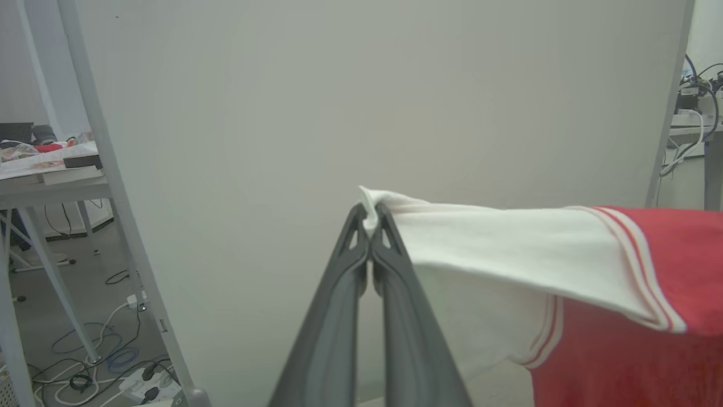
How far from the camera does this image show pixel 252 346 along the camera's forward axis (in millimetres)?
632

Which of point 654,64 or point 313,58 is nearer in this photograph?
point 313,58

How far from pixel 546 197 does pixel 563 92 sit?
0.227 metres

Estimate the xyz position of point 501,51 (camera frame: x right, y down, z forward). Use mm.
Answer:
(268, -292, 517)

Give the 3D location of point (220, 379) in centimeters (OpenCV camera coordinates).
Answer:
(-33.3, 41.4, 65.0)

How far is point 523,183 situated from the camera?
1.995 ft

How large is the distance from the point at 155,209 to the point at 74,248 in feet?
7.909

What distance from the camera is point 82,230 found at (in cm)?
218.4

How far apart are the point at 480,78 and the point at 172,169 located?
1.956 ft

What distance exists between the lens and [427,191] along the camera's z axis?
0.579 metres

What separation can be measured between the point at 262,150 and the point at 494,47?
477mm

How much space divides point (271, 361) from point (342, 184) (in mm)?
453

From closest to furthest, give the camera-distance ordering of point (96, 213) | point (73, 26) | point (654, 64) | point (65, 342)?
point (73, 26) < point (654, 64) < point (65, 342) < point (96, 213)

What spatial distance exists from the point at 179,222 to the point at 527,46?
75.3 cm

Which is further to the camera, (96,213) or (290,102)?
(96,213)

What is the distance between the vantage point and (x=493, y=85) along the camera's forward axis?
1.753 feet

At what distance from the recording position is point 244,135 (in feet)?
1.604

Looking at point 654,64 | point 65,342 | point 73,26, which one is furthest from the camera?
point 65,342

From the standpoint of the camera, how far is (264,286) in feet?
1.931

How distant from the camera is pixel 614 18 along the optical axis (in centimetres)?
53.2

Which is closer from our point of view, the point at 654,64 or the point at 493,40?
the point at 493,40

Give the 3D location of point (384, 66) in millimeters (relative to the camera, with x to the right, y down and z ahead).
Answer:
(41, -247, 491)

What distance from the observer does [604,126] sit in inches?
23.53
